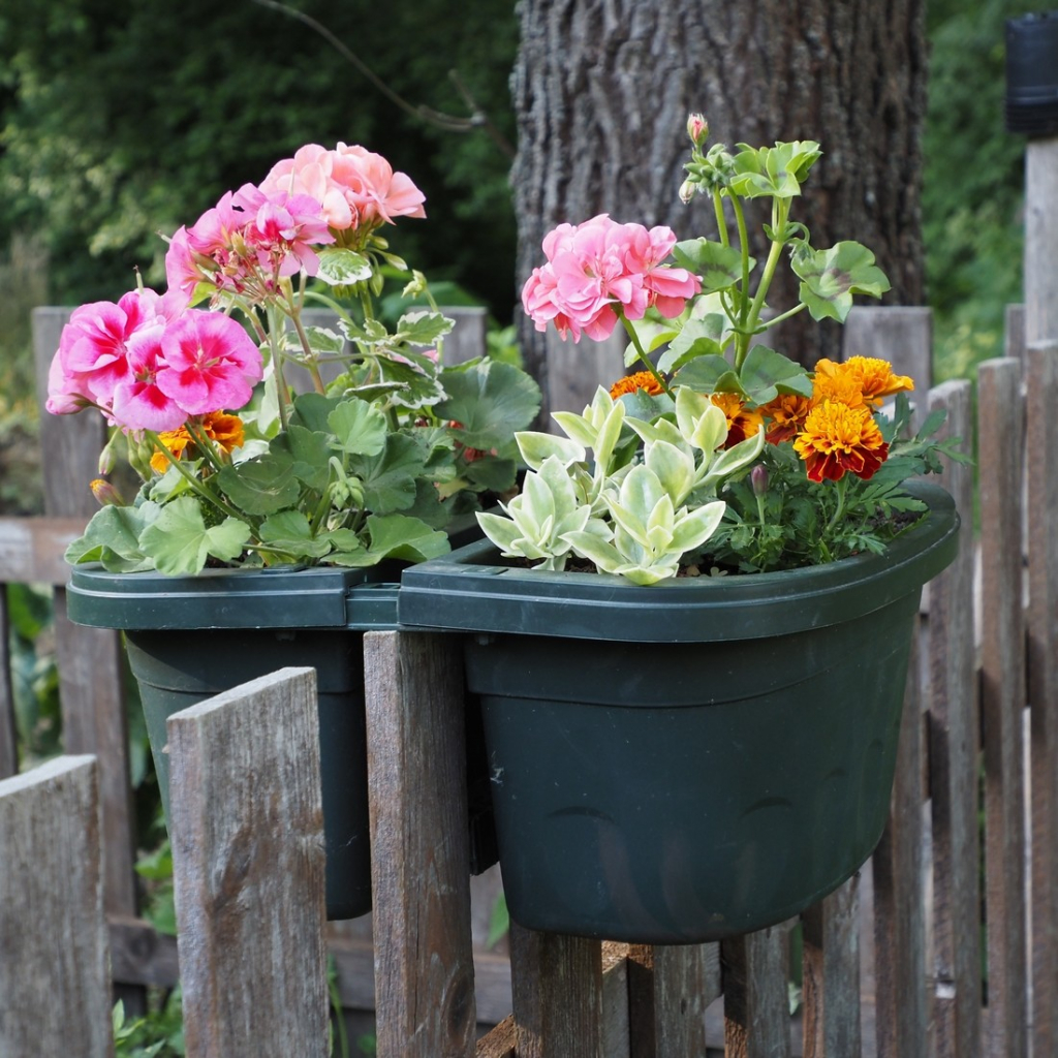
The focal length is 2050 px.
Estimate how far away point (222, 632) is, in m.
1.152
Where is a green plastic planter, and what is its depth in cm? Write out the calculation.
Location: (686, 732)
Edges: (491, 760), (901, 697)
Size in pixels = sqrt((901 - 491)^2 + (760 - 697)^2) = 415 px
Physical size ≈ 23.0 cm
Depth = focal length * physical size / size in pixels = 2050 * 23.0 / 415 = 113.6 cm
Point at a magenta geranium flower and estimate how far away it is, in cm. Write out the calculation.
Location: (99, 349)
Edges: (49, 410), (150, 290)
Size in pixels = sqrt((150 - 49)^2 + (410 - 290)^2) = 157 px
Physical size ≈ 8.6 cm
Depth = focal length * physical size / size in pixels = 2050 * 8.6 / 157 = 112.3 cm
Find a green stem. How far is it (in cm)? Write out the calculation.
Location: (765, 279)
Edges: (740, 366), (782, 201)
Size in pixels = sqrt((782 - 740)^2 + (366 - 201)^2) = 170 px
Physical size ≈ 10.2 cm
Depth = focal length * physical size / size in pixels = 2050 * 10.2 / 170 = 123.0 cm
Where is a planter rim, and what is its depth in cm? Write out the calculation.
Location: (676, 600)
Edges: (397, 609), (956, 554)
Size in pixels = sqrt((956 - 397)^2 + (609 - 554)^2) = 562 px
Physical size ≈ 30.0 cm
Depth = focal length * physical size / size in pixels = 2050 * 30.0 / 562 = 109.4 cm
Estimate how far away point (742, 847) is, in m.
1.147
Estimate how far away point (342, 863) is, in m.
1.183
